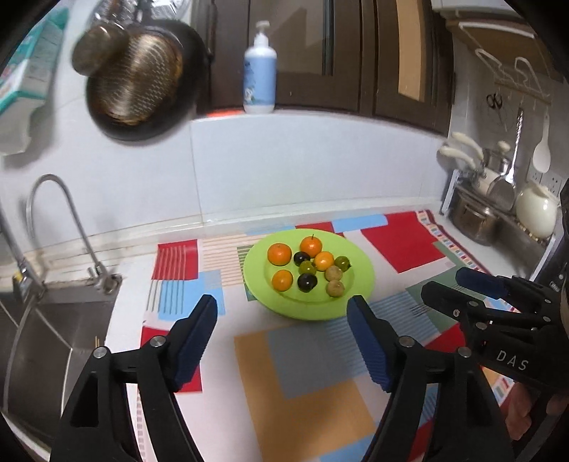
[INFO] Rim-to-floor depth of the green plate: 0.014m
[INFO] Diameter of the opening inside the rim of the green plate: 0.195m
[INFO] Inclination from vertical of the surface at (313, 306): 71°
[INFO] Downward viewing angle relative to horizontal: 33°
